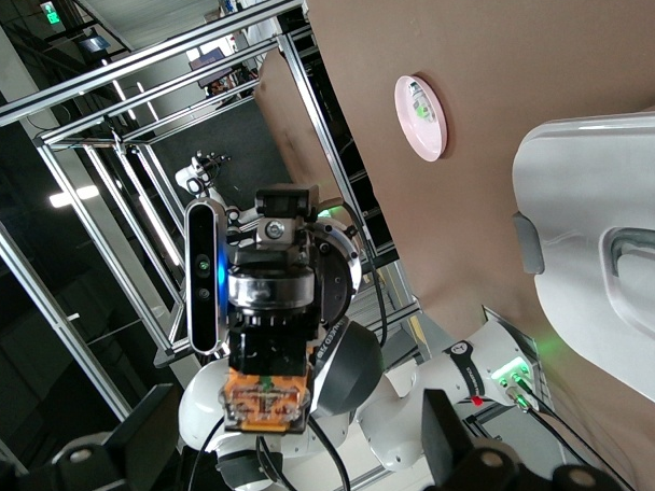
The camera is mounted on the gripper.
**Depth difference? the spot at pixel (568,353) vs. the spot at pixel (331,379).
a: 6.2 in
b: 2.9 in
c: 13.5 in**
c

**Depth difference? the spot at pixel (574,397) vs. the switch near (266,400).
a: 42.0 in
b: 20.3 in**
b

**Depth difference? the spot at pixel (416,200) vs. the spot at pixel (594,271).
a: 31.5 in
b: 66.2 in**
a

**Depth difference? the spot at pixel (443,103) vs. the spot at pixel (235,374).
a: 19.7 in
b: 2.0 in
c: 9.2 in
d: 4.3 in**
a

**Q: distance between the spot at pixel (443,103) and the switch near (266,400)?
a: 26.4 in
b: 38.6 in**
a

